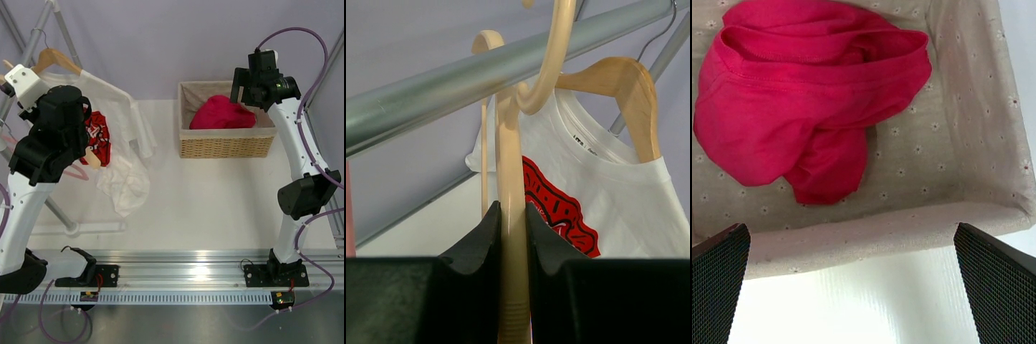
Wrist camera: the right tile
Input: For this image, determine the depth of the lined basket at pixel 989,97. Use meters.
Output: 0.286 m
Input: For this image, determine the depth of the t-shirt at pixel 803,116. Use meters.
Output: 0.345 m
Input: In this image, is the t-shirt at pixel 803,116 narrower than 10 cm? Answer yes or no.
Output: no
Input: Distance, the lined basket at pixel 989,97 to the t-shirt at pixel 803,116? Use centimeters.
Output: 16.5 cm
